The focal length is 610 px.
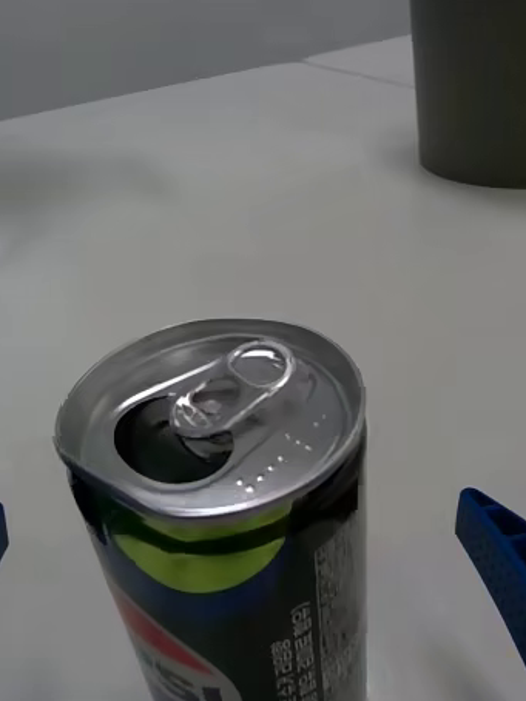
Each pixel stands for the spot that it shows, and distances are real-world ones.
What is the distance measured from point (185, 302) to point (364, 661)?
237mm

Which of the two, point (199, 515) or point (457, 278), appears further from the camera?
point (457, 278)

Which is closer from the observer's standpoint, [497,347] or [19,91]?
[497,347]

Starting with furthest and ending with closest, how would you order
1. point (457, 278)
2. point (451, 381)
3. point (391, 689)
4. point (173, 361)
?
point (457, 278) → point (451, 381) → point (391, 689) → point (173, 361)

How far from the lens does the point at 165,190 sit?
1.673 feet

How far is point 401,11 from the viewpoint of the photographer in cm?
160.6

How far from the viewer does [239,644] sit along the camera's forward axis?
3.83 inches

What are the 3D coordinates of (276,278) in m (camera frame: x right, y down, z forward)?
(0.008, -0.043, 0.357)

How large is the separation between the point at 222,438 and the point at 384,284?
0.842ft

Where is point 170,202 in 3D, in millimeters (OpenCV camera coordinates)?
(-75, -119, 483)

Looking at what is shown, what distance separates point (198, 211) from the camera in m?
0.460

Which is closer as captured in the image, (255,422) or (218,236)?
(255,422)

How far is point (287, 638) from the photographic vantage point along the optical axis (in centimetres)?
9.9

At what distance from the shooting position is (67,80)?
1343 mm

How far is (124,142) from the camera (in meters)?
0.659

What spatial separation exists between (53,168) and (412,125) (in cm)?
35.9

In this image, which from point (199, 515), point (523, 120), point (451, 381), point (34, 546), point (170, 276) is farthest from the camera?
point (523, 120)

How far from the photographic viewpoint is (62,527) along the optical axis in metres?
0.210

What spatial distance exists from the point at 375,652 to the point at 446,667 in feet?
0.060

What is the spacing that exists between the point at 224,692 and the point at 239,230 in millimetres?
346

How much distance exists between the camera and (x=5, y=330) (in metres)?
0.331

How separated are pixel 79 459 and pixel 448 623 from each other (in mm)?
127

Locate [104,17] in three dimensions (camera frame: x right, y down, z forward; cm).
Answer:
(-35.4, -74.5, 131.3)
